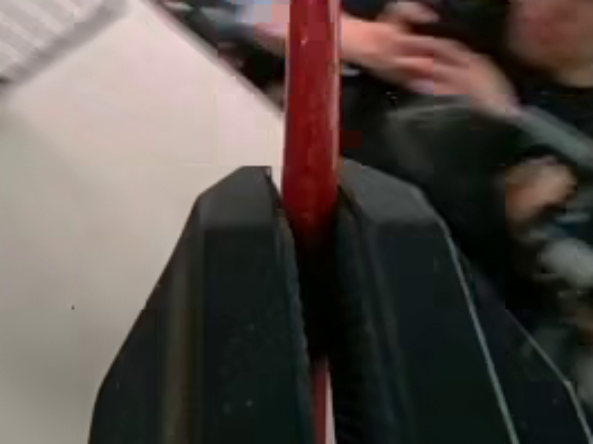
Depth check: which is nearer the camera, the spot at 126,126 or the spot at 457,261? Between the spot at 457,261 and the spot at 126,126, the nearer to the camera turns out to be the spot at 457,261.
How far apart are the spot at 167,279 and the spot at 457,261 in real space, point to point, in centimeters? A string stretched from the spot at 167,279 to the spot at 457,261 would measure 2.4 cm.
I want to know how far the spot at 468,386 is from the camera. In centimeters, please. The photo places the spot at 468,386 at a depth of 6.4 cm.
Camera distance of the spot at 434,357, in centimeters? The spot at 434,357 appears at a camera distance of 6.5 cm.
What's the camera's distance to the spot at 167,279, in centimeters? The estimated depth of the spot at 167,279 from the camera is 7.6 cm.
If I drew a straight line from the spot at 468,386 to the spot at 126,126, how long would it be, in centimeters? A string stretched from the spot at 468,386 to the spot at 126,126 would measure 40.7 cm.
